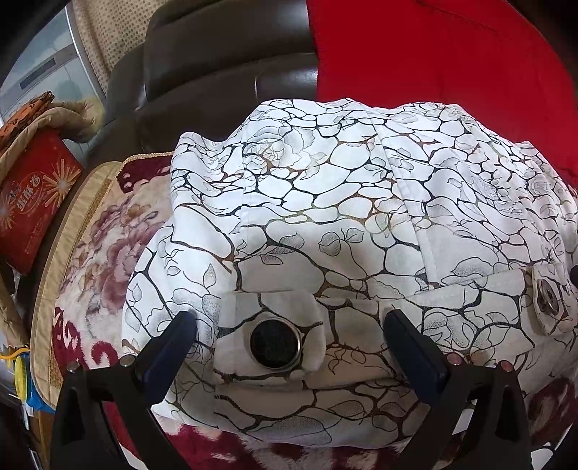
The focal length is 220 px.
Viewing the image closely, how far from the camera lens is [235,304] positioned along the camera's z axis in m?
0.104

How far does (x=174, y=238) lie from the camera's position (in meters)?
0.136

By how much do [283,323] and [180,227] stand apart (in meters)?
0.099

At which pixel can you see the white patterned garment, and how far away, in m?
(325,224), 0.133 m

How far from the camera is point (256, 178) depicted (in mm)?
187

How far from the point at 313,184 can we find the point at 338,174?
2.2 centimetres

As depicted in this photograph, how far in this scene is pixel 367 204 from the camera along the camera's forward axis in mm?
137

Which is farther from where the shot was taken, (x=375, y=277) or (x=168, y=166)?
(x=168, y=166)

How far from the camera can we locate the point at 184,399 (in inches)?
3.38

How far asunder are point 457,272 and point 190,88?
1.751ft

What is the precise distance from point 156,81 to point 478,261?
69.6cm

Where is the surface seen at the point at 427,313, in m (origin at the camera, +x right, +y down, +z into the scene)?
(0.071, 0.034, 0.094)

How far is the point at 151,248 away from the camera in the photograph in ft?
0.466

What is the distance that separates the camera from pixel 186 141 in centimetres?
22.7

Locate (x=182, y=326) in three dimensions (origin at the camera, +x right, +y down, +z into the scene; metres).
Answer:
(-0.049, 0.037, 0.091)

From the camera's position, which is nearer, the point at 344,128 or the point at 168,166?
the point at 344,128

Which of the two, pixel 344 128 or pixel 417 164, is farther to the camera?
pixel 344 128

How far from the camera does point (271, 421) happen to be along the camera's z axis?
76mm
